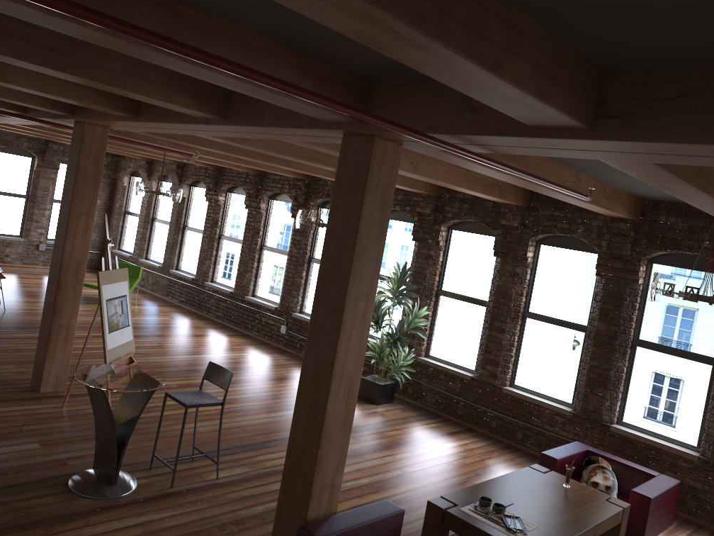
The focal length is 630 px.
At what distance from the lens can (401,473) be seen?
6735mm

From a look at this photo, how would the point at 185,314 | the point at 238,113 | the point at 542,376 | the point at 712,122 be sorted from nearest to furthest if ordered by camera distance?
the point at 712,122, the point at 238,113, the point at 542,376, the point at 185,314

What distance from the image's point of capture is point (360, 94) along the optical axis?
12.4ft

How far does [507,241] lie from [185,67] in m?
6.28

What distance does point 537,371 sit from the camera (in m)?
8.38

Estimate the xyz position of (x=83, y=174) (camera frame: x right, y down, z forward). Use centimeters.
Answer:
(-307, -105, 701)

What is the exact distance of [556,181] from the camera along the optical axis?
5.76 metres

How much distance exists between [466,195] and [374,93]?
216 inches

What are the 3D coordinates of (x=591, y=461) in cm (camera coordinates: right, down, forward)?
(235, 194, 640)

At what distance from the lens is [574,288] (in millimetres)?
8130

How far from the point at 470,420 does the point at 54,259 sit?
5.74 meters

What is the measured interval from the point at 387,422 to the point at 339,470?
166 inches

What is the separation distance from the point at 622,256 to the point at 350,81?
504 cm

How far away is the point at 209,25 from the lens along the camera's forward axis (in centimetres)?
298

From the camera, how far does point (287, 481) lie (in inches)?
167

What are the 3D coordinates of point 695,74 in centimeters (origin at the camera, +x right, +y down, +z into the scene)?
(140, -80, 256)

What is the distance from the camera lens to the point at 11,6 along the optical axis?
8.05ft

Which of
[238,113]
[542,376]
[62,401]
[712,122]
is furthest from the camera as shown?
[542,376]

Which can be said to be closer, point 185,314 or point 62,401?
point 62,401

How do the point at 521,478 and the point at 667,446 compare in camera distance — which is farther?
the point at 667,446

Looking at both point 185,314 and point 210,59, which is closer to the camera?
point 210,59

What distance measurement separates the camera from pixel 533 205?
8346 millimetres

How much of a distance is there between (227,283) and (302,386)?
30.6 feet
